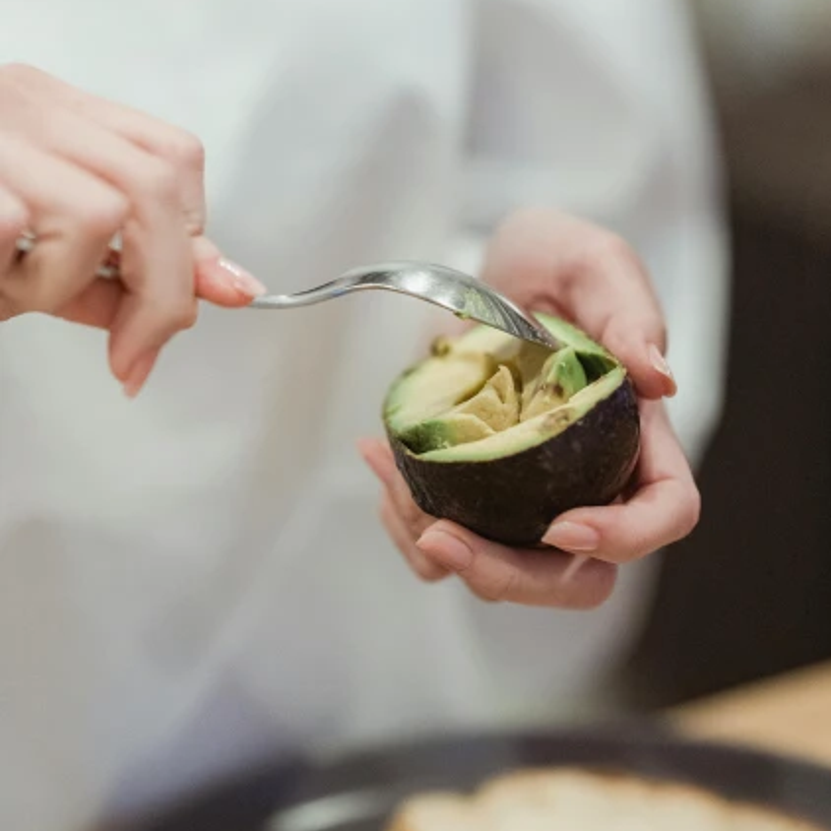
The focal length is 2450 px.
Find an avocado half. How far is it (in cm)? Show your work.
Pixel: (512, 430)
Edges: (390, 442), (637, 420)
Size in the image = sqrt((637 - 390)^2 + (442 - 420)^2) = 248 px
Actual size ≈ 6.7 cm
Distance from the camera = focal length * actual size / size in the image = 2450 * 6.7 / 248 = 66.2 cm
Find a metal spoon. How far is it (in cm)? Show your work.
Pixel: (408, 284)
Edges: (18, 249), (558, 343)
Size in the image = sqrt((558 - 18)^2 + (343 - 249)^2) = 548 px
Actual size ≈ 14.8 cm
Distance from the camera = focal length * actual size / size in the image = 2450 * 14.8 / 548 = 66.2 cm
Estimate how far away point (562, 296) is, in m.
0.736
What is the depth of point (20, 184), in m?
0.616
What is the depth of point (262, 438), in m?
0.845
